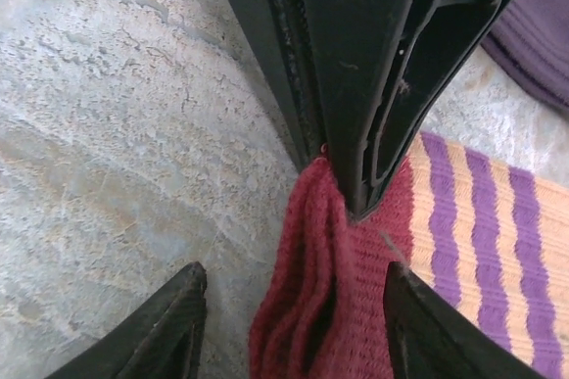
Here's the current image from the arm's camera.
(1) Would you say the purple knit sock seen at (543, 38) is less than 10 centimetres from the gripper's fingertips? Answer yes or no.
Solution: no
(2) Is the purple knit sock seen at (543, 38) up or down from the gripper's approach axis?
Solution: up
